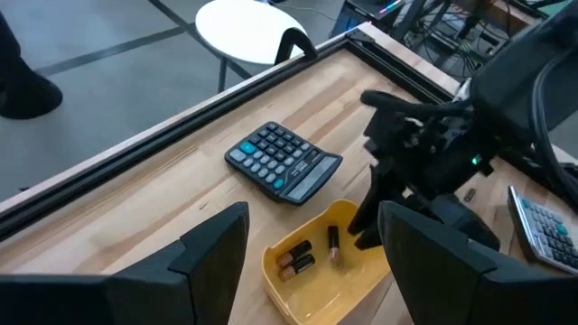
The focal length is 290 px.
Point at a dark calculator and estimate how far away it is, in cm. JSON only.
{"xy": [290, 167], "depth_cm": 43.2}
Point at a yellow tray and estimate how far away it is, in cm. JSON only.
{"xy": [318, 297], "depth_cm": 36.1}
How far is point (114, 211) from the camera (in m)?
0.360
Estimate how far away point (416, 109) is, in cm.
25.0
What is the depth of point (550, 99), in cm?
18.6
